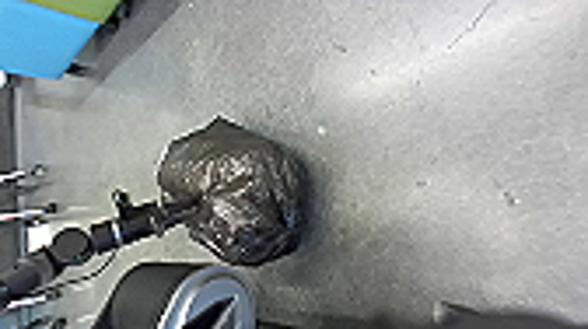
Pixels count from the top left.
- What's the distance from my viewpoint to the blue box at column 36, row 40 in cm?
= 125.5
